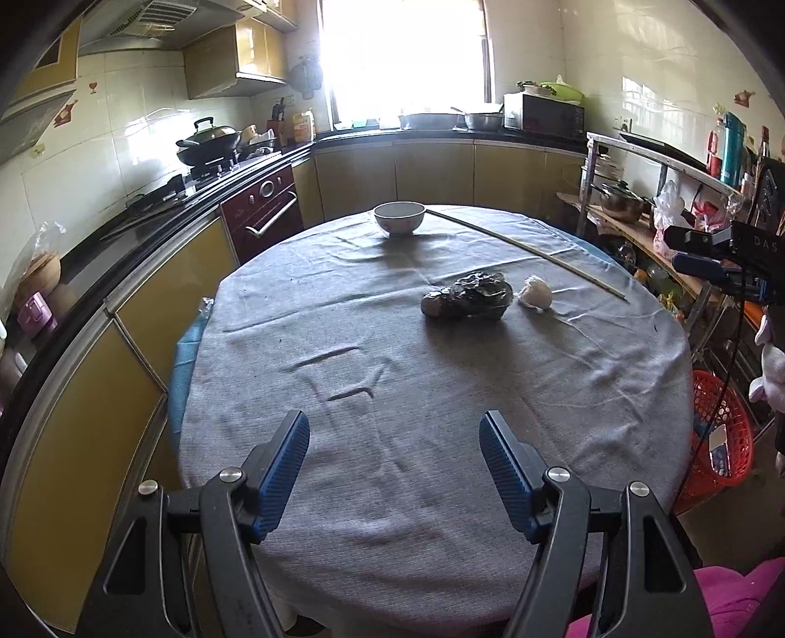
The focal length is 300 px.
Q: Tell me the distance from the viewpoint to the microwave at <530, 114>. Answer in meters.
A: Approximately 1.257m.
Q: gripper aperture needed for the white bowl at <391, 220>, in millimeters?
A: Best guess: 99mm.
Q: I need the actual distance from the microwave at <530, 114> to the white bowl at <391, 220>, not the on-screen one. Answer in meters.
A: It comes to 1.489m.
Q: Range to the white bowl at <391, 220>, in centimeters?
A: Estimated at 59.0cm.
